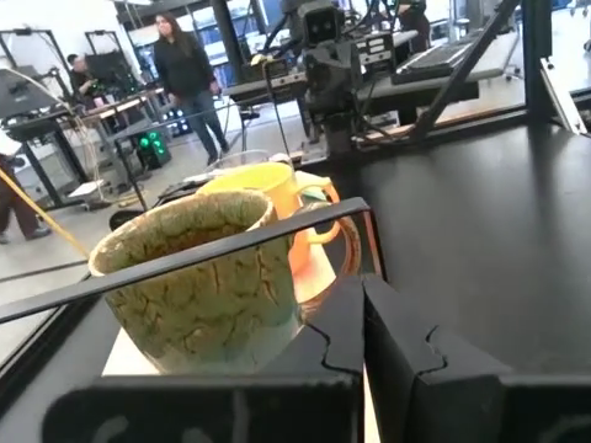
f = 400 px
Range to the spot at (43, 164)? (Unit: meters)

3.967 meters

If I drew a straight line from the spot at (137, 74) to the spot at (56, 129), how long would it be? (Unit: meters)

1.006 meters

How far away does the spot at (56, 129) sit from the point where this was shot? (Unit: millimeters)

3972 millimeters

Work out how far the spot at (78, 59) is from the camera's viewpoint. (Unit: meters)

4.127 meters

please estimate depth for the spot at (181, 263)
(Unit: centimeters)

13.8 centimeters

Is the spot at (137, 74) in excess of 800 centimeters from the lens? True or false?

false

